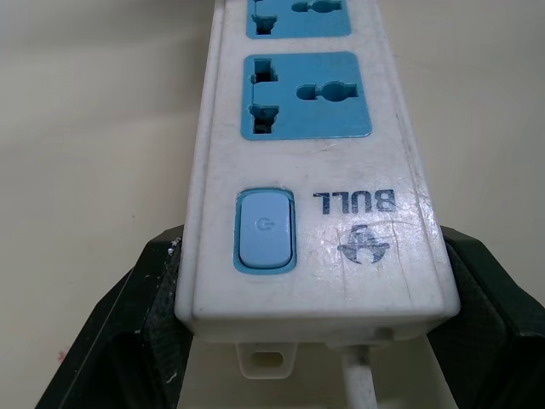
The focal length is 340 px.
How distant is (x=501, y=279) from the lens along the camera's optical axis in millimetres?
65

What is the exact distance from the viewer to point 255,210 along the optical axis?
0.238 feet

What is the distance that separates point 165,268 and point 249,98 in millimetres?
49

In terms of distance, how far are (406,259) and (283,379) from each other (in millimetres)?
42

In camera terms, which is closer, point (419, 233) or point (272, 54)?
point (419, 233)

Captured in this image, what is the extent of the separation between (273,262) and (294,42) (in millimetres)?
67

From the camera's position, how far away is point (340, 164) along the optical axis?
78 mm

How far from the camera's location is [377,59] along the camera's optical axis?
96 mm

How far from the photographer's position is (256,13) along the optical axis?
10.2 cm

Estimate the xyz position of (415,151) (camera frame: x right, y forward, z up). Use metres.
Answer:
(0.034, 0.079, 0.013)

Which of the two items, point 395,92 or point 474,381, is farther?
point 395,92

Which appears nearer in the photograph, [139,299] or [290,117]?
[139,299]

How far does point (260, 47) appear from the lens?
98 millimetres

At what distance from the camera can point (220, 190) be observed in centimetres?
7.6

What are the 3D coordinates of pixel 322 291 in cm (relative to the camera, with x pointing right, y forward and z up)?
(1.0, 6.5, -1.7)

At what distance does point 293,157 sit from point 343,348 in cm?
4.4

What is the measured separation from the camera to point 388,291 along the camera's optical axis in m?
0.07

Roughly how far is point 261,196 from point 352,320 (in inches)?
1.24

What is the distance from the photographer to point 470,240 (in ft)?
0.24

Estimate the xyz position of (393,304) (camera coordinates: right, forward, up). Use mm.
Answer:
(23, 64, -19)

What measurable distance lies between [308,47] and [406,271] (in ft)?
0.22
